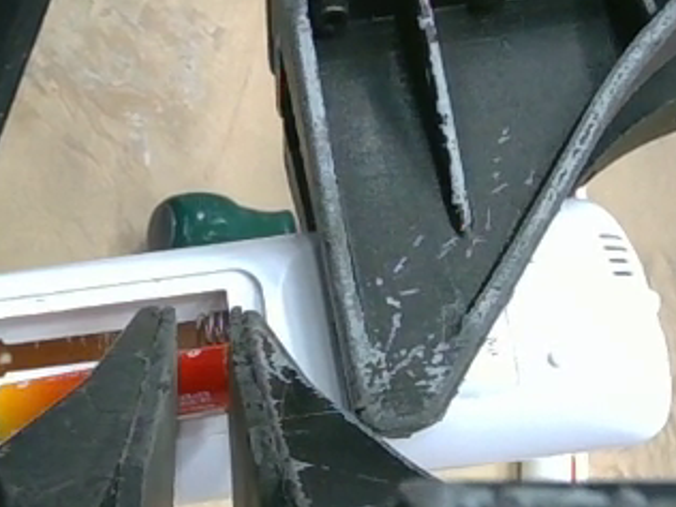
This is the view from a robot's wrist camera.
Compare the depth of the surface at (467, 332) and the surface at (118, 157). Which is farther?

The surface at (118, 157).

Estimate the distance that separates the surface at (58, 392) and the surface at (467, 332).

~68 mm.

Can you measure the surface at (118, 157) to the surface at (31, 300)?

~230 mm.

